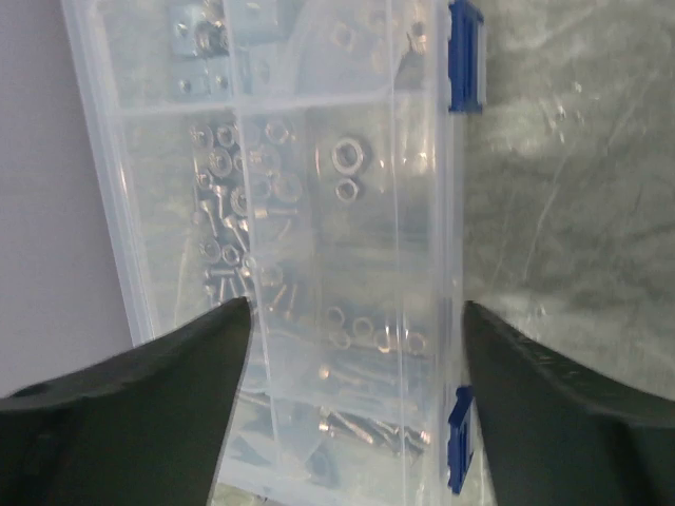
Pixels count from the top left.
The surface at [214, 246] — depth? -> 22 centimeters
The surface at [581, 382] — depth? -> 8 centimeters
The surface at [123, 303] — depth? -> 28 centimeters
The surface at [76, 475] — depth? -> 7 centimeters
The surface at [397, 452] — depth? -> 21 centimeters
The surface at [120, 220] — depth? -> 25 centimeters
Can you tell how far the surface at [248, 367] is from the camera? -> 23 centimeters
